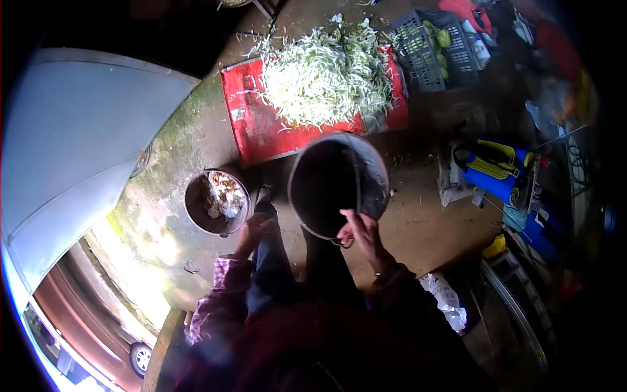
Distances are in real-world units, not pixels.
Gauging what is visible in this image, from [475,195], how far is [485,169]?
0.381 m

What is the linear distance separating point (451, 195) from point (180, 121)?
5.614 ft

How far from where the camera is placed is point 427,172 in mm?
1089

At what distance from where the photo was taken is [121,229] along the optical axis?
99.9 cm

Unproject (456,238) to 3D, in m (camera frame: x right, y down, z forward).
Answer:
(1.212, 0.301, 1.272)

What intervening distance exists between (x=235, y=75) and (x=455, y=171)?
1.358m

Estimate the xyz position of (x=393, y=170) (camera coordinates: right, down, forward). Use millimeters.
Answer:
(515, -184, 1095)

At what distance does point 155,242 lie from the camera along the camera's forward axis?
42.96 inches

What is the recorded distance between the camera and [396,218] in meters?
1.202

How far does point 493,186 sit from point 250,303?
1.321 meters

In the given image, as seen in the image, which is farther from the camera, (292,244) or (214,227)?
(292,244)

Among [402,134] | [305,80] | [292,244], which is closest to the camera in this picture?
[305,80]

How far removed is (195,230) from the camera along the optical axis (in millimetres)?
1123

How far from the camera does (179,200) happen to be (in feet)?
3.358

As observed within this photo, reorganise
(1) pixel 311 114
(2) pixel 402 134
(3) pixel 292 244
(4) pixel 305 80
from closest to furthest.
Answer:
(4) pixel 305 80 < (1) pixel 311 114 < (2) pixel 402 134 < (3) pixel 292 244

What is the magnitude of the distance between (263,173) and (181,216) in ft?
1.958

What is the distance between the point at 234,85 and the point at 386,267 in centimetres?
95.8

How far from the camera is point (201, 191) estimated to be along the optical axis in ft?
2.975

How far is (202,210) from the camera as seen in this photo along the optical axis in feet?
3.047

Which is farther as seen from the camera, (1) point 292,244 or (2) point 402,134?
(1) point 292,244

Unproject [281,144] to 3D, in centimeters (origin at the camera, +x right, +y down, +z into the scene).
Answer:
(-11.7, -27.8, 95.0)

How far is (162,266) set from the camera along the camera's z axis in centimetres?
115.8
